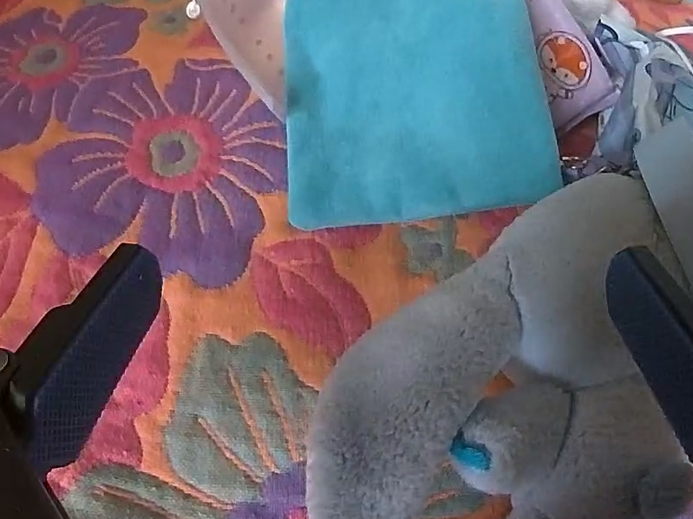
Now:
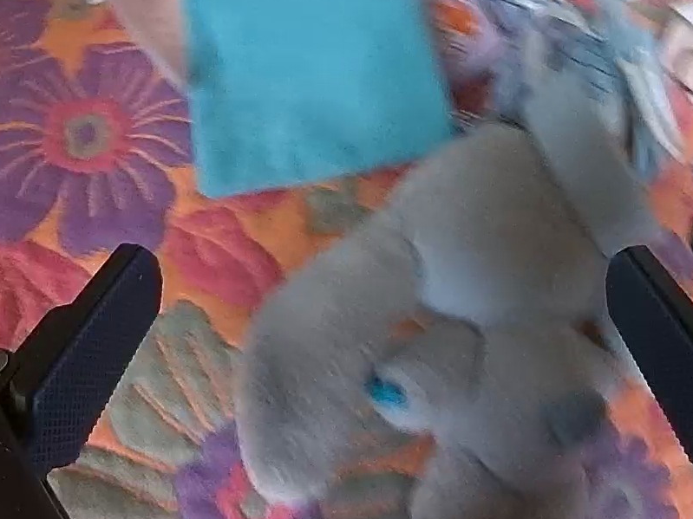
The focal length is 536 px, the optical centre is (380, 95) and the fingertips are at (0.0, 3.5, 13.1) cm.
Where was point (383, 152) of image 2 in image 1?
[485, 194]
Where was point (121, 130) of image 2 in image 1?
[211, 150]
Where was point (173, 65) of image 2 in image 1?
[269, 87]
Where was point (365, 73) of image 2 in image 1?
[470, 109]
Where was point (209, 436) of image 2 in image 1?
[272, 477]
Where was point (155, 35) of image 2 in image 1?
[251, 55]
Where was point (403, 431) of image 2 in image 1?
[481, 493]
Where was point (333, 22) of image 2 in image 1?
[438, 53]
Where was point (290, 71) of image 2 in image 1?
[391, 102]
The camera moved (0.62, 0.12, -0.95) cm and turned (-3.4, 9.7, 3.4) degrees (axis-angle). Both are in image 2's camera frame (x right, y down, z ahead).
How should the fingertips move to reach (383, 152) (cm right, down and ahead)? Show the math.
In image 1: (485, 194)
Lens distortion: too large to triangulate
Depth ≈ 21.2 cm
Right of the camera = (x - centre x) · depth / focal length = (383 - 380) · 21.2 / 536 = 0.1 cm
Down from the camera = (y - centre y) · depth / focal length = (152 - 95) · 21.2 / 536 = 2.3 cm
From the fingertips = (right, down, depth) - fingertips = (0.1, 2.3, 21.2) - (0.0, 3.5, 13.1) = (0.1, -1.2, 8.1) cm
Would closing now pinch that exact spot? no
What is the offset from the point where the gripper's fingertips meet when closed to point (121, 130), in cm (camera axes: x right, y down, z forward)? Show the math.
In image 1: (211, 150)
Lens distortion: too large to triangulate
Depth ≈ 20.0 cm
Right of the camera ≈ -10.5 cm
Down from the camera ≈ 1.4 cm
From the fingertips = (right, down, depth) - fingertips = (-10.5, 1.4, 20.0) - (0.0, 3.5, 13.1) = (-10.5, -2.1, 6.9) cm
Would closing now pinch that exact spot? no
